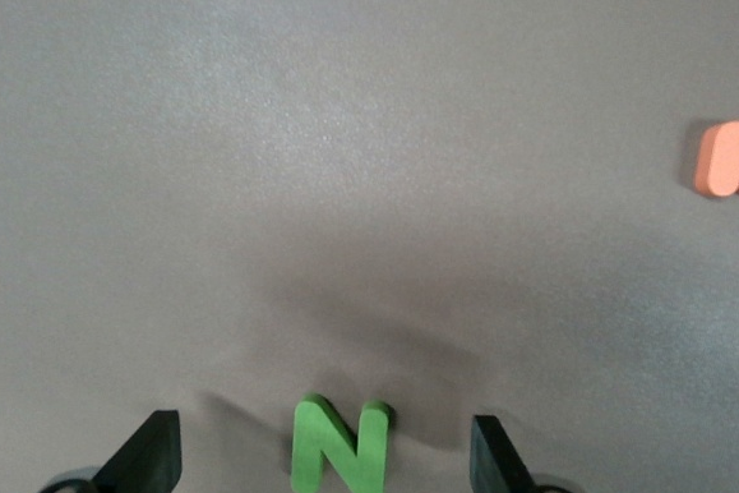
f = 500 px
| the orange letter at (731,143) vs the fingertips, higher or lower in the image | higher |
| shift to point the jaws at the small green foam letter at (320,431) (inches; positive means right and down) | [+0.0, -0.3] |
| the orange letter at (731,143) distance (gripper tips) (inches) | 5.8 |
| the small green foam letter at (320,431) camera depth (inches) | 6.1 |
